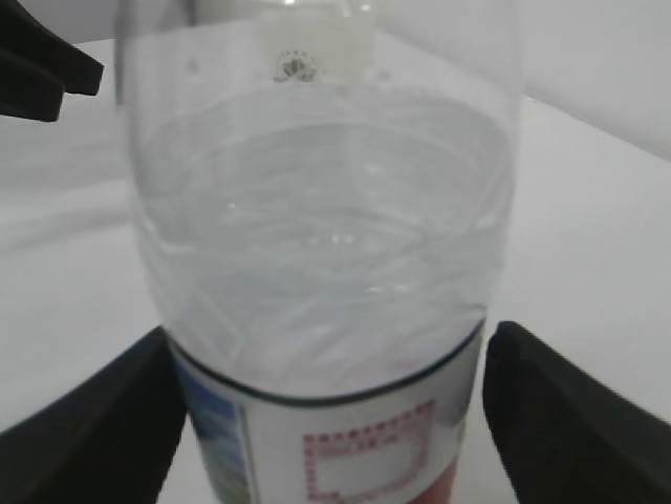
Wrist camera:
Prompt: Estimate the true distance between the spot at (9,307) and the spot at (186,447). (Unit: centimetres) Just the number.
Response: 15.3

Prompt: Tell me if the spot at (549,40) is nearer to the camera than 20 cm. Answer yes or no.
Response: No.

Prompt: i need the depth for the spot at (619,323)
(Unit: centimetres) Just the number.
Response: 25.2

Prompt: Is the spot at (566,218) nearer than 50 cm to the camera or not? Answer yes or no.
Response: Yes.

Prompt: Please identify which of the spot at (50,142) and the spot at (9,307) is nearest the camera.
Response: spot at (9,307)

